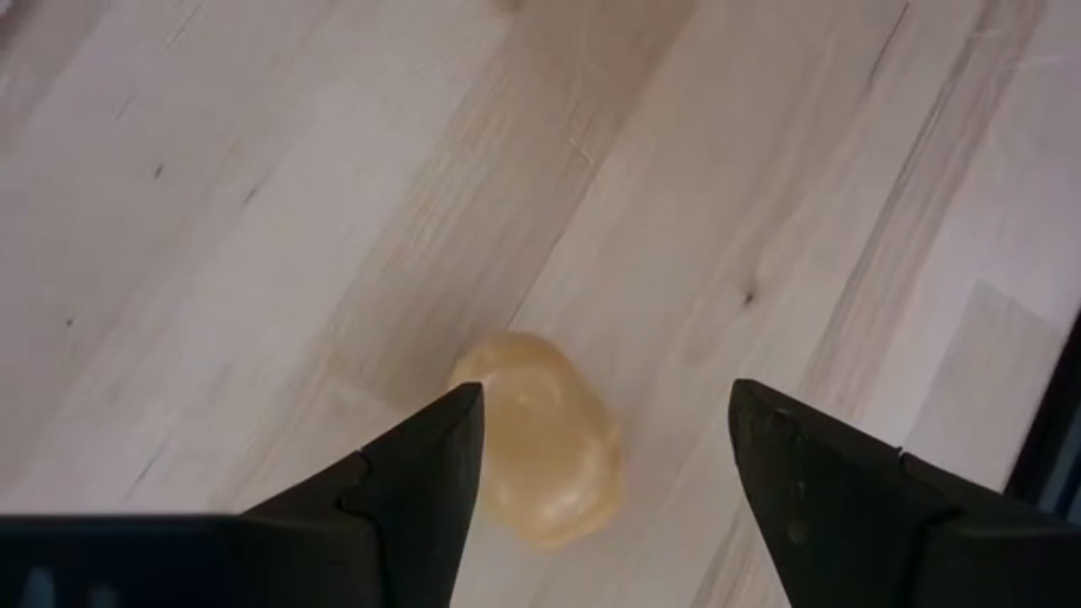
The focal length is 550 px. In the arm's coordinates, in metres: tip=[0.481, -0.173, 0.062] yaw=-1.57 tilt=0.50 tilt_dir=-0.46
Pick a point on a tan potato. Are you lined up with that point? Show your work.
Tan potato: at (553, 458)
Where the gripper would land: (545, 393)
Offset right in the image ~ 0.003 m
Offset up in the image ~ -0.018 m
Image right, in the arm's axes = (cos(yaw), sin(yaw)) = (cos(-1.57), sin(-1.57)) = (0.001, -1.000)
Image up, in the arm's axes = (-sin(yaw), cos(yaw)) = (1.000, 0.001)
Move = offset right * image right + offset up * image up = 0.003 * (0.001, -1.000) + (-0.018) * (1.000, 0.001) = (-0.018, -0.003) m
Target = tip + move = (0.481, -0.173) + (-0.018, -0.003) = (0.463, -0.176) m
Length of the move = sqrt((-0.018)**2 + (-0.003)**2) = 0.018 m
Lined up (within 0.02 m)? 0.018 < 0.02, so yes
